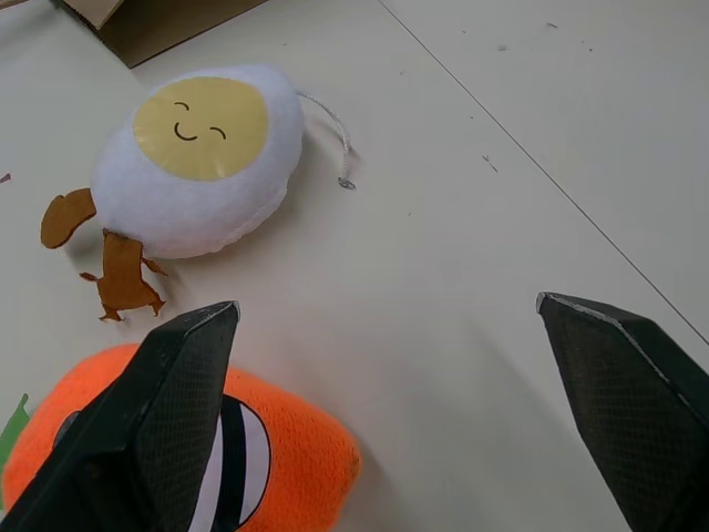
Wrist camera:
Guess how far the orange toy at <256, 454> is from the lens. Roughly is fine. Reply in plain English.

From where the picture was taken, the orange toy at <256, 454> is about 0.13 m away.

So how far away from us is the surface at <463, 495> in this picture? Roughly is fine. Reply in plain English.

As far as I can tell, the surface at <463, 495> is 0.16 m from the camera.

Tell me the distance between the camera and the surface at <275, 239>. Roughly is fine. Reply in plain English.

In camera coordinates, the surface at <275, 239> has a depth of 0.21 m.

